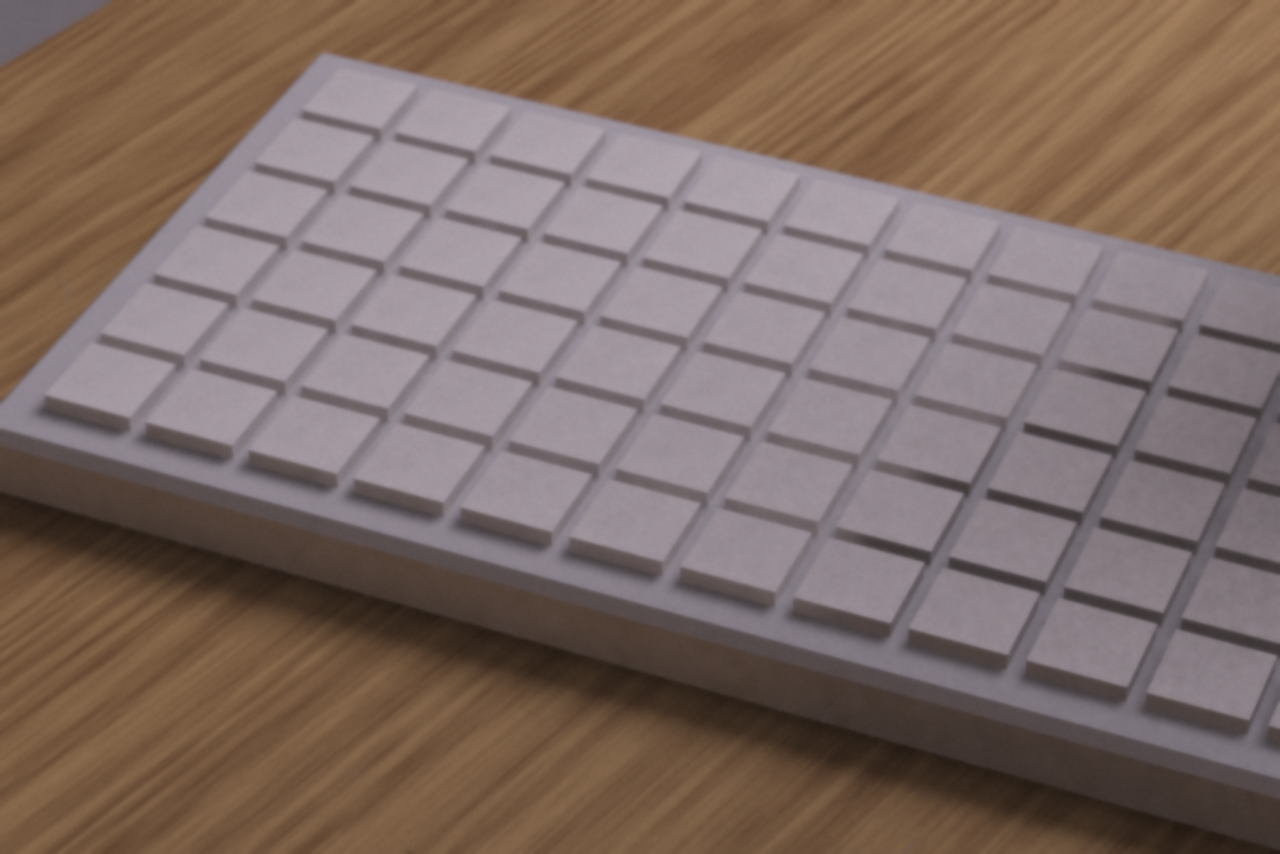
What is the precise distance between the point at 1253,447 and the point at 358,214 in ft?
0.536

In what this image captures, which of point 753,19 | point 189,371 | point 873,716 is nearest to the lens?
point 873,716

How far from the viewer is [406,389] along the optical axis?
64.0cm

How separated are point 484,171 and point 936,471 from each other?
4.55 inches

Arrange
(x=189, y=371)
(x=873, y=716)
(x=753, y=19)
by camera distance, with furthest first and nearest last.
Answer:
(x=753, y=19)
(x=189, y=371)
(x=873, y=716)

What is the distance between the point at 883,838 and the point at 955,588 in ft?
0.144

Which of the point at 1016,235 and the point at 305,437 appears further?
the point at 1016,235

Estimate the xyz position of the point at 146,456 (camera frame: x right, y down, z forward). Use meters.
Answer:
(-0.081, 0.005, 0.628)

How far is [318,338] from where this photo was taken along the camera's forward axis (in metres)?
0.649

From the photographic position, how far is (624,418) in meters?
0.632

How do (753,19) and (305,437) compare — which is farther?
(753,19)

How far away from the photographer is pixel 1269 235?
706mm

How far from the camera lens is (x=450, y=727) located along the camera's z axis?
1.958 feet

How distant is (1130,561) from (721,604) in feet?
0.213

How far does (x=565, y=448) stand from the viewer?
62.6 cm

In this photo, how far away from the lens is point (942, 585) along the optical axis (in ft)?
1.963

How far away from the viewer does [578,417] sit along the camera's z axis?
63.2cm

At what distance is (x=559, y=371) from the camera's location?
2.124 feet

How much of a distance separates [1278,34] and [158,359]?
24.6 centimetres

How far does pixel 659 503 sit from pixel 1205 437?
0.091 m

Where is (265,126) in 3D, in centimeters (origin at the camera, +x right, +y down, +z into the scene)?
(-6.9, -5.5, 70.7)

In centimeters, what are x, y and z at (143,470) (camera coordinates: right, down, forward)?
(-8.1, 0.7, 62.6)
